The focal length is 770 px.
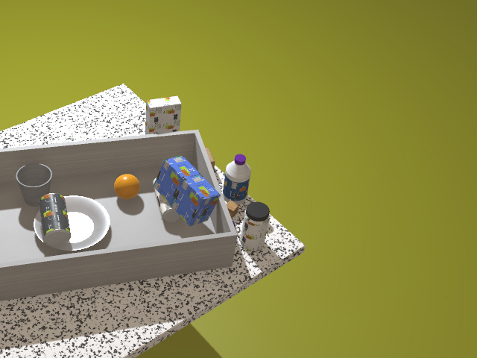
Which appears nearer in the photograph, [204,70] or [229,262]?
[229,262]

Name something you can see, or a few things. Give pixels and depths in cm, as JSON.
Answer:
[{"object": "box", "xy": [186, 190], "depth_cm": 194.5}, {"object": "jar", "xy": [255, 226], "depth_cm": 192.5}]

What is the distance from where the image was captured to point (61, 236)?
1879mm

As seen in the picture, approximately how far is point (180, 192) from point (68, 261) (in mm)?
350

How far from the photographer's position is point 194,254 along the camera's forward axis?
1874 mm

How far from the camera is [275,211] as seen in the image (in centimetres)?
319.9

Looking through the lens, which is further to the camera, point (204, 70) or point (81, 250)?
point (204, 70)

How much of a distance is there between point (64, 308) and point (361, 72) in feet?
8.483

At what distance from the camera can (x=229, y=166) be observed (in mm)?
2057

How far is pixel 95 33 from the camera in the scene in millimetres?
3989

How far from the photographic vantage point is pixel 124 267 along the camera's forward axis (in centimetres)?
183.4

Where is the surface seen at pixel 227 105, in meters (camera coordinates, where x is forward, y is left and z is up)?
(3.677, 0.052, 0.352)

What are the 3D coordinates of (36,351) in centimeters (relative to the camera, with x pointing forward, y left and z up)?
(170.9, 44.9, -38.4)

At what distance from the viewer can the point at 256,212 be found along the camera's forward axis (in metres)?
1.920

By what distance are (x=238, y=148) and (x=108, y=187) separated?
4.642ft

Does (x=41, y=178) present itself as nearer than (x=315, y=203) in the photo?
Yes

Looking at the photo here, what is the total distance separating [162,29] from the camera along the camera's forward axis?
408.5cm

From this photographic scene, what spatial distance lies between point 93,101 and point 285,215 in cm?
111.5
